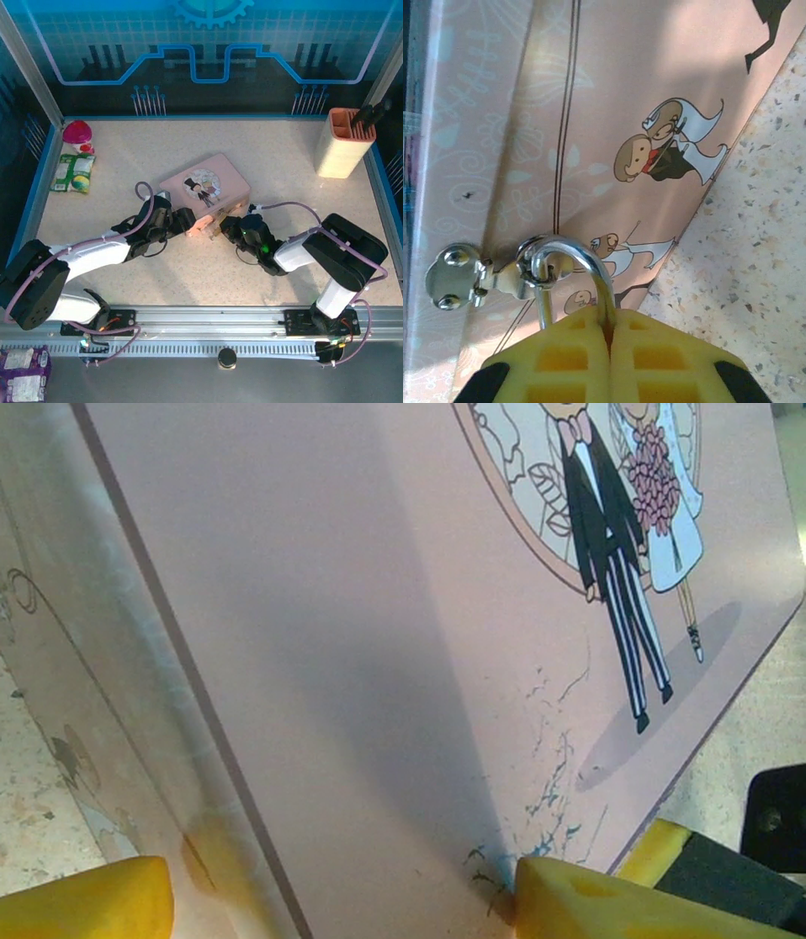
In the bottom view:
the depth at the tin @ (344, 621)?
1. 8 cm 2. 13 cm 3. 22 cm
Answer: 1
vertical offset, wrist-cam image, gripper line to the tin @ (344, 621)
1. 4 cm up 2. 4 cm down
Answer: 1
